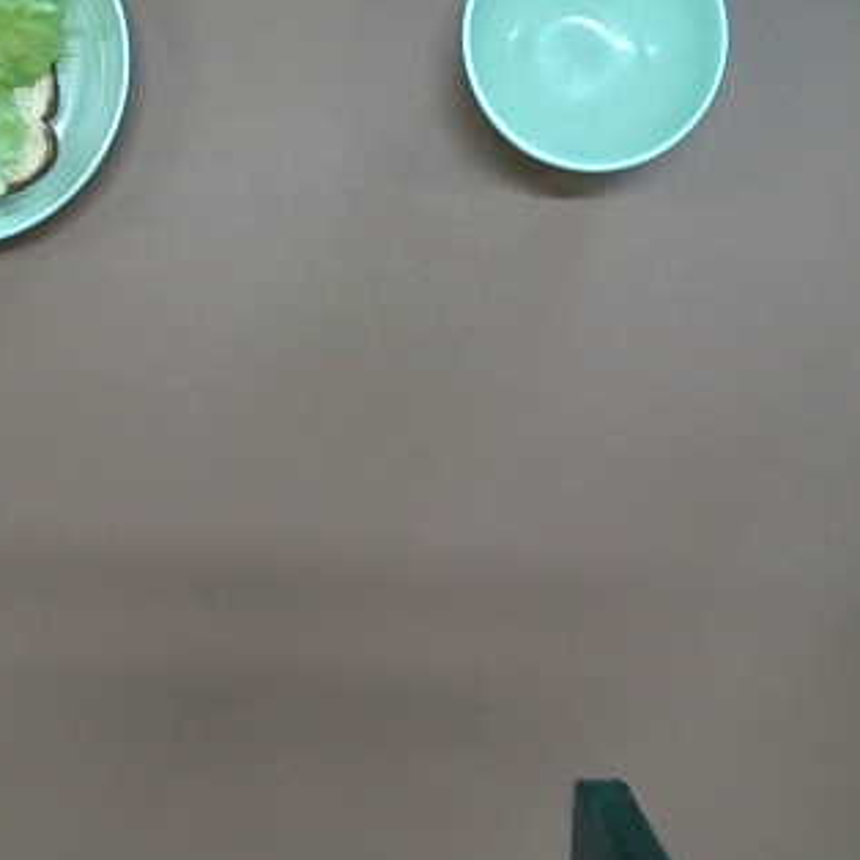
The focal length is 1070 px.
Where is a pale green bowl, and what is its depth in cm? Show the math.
Position in the image: (598, 15)
Edge pixels: (464, 36), (727, 36)
Apparent size = 727 − 464 = 263 px
Actual size ≈ 13.4 cm
Distance = focal length × actual size ÷ apparent size = 1070 × 13.4 ÷ 263 = 54.5 cm
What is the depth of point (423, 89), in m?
0.586
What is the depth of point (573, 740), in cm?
60.8
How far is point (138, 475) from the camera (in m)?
0.598
